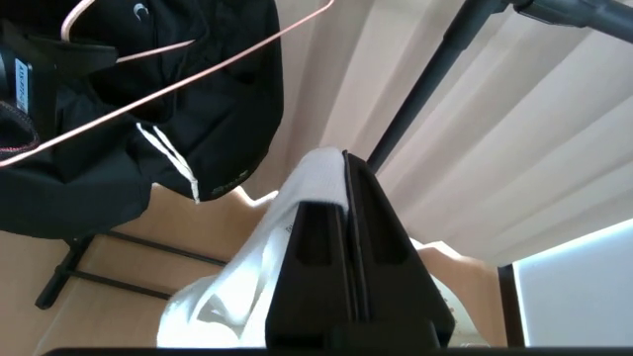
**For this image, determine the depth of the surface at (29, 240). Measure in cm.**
About 113cm.

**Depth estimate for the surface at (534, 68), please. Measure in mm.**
About 715mm.

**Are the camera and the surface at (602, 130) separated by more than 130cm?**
No.

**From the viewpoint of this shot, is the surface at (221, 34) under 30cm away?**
No.

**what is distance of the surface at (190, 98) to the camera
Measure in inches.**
About 19in.

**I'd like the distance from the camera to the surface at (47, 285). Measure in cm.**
About 106cm.

